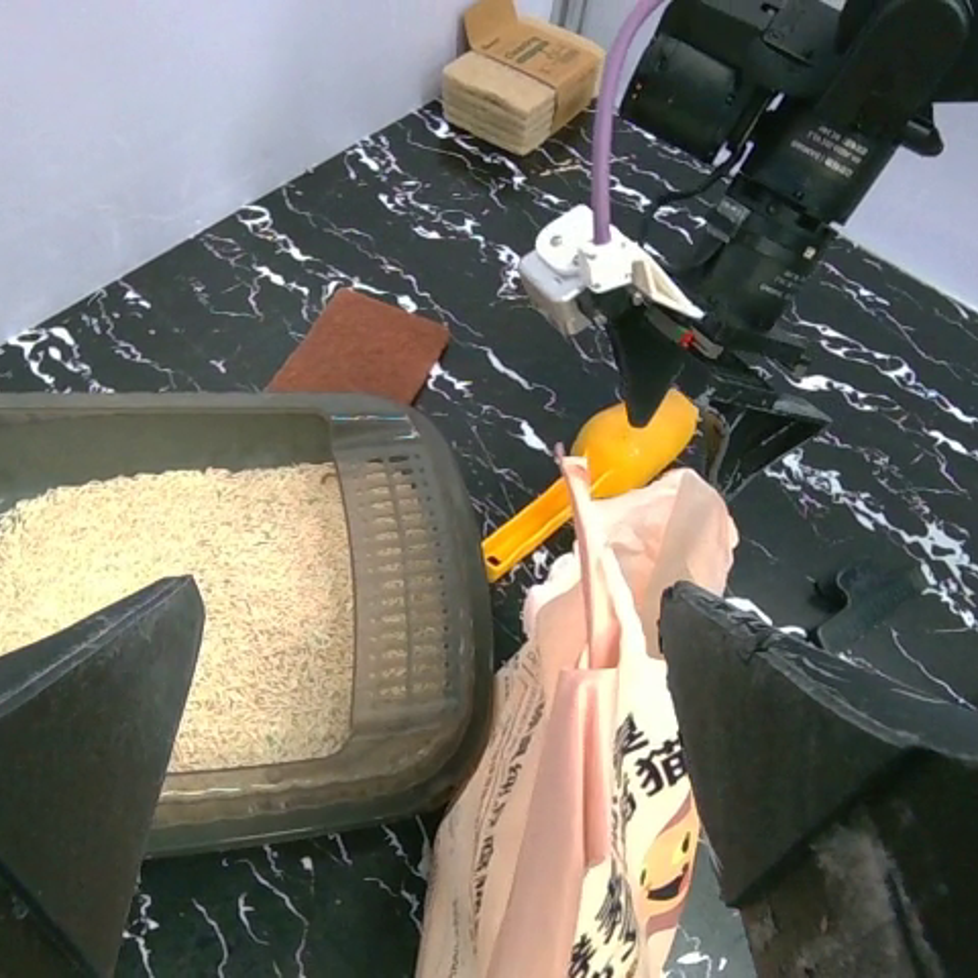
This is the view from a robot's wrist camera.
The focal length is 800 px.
[request] What's the distance from my viewpoint to the yellow scoop seen at (624, 453)? No need to be exact.
[reply] around 0.54 m
[request] Measure the sideways offset of the yellow scoop seen at (624, 453) from the jaws. No need to be exact.
[reply] right by 0.13 m
[request] Fingertips: closer than 0.03 m to the bag seen at (569, 834)?
[reply] no
